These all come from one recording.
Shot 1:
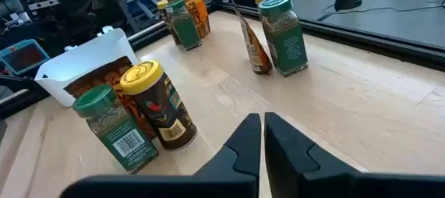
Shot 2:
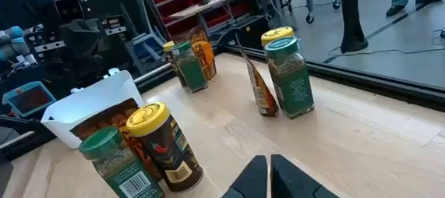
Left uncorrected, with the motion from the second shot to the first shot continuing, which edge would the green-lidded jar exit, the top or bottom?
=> Top
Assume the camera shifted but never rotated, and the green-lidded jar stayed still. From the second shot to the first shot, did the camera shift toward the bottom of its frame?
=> Yes
